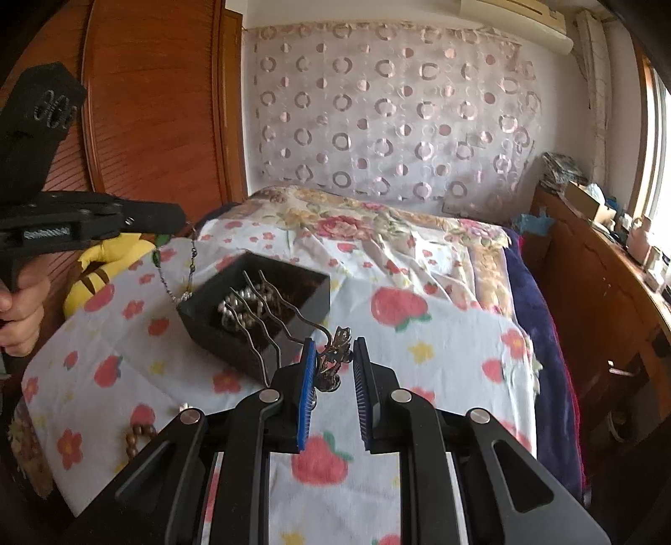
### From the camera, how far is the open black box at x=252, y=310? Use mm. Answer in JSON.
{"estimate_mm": 303}

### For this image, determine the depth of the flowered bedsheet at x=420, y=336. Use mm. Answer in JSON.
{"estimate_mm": 292}

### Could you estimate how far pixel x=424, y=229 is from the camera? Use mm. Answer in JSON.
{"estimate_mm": 1108}

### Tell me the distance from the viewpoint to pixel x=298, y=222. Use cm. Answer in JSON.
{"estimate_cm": 111.4}

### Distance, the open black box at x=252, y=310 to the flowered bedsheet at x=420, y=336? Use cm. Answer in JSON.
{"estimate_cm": 20.4}

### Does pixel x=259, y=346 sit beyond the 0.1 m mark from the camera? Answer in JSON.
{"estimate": true}

